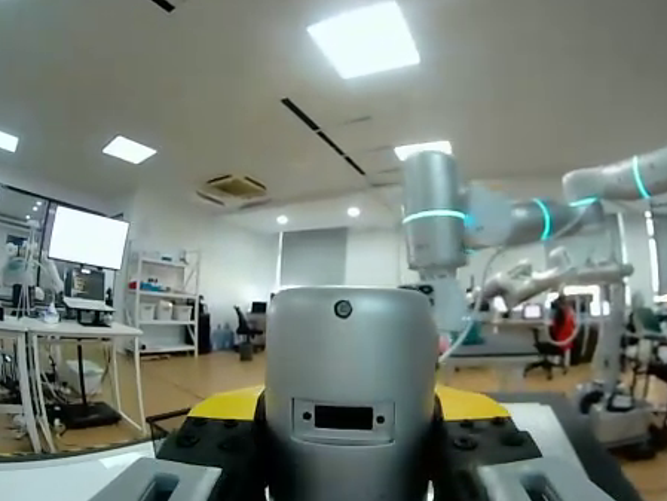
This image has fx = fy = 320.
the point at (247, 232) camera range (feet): 21
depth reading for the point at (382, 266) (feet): 18
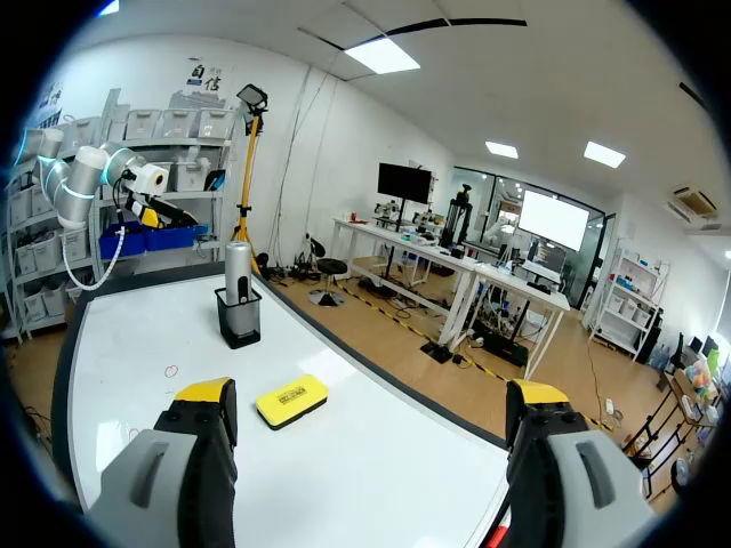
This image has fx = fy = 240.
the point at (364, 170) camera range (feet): 11
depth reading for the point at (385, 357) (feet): 6
